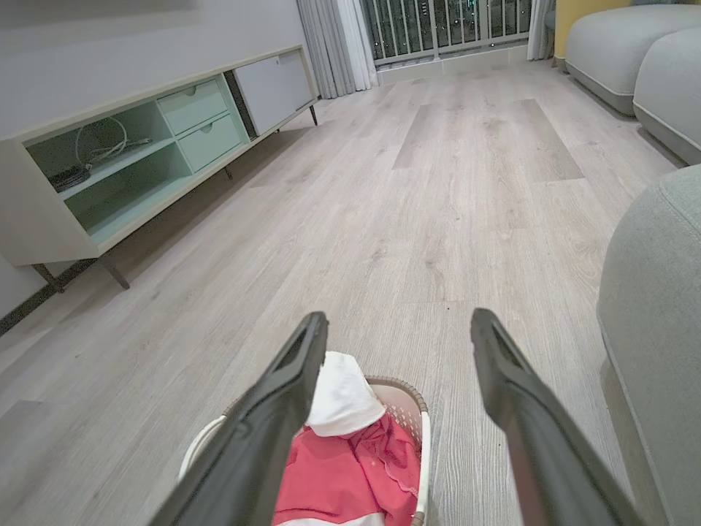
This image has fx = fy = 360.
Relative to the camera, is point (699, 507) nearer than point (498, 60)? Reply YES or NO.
YES
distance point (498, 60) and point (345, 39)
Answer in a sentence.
The actual distance between point (498, 60) and point (345, 39) is close to 1.51 m.
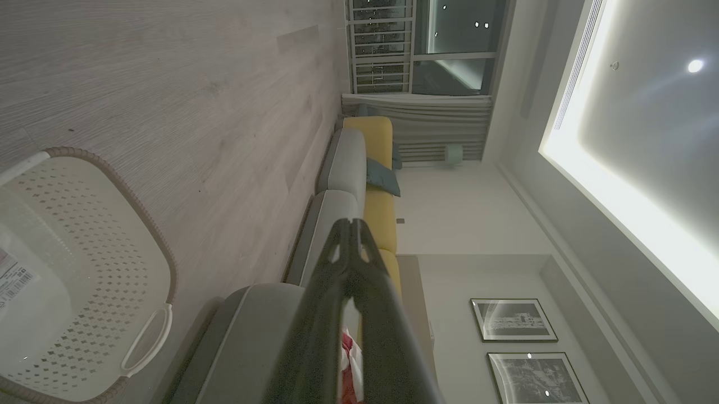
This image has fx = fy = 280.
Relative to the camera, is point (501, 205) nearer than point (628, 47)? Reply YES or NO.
NO
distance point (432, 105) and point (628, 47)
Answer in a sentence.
The actual distance between point (432, 105) and point (628, 47) is close to 2.22 m.
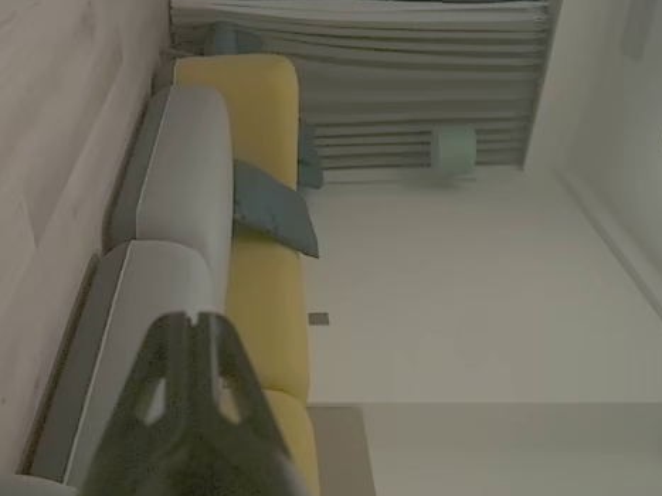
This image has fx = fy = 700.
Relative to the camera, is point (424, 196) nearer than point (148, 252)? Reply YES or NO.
NO
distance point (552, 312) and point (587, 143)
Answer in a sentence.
The actual distance between point (552, 312) and point (587, 143) is close to 1.65 m.
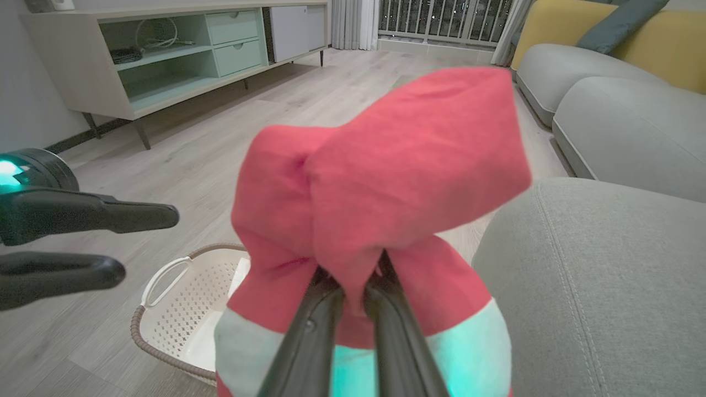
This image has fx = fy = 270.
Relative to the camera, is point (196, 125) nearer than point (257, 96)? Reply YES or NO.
YES
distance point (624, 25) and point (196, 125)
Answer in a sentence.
The actual distance between point (624, 25) and point (196, 125) is close to 2.90 m.
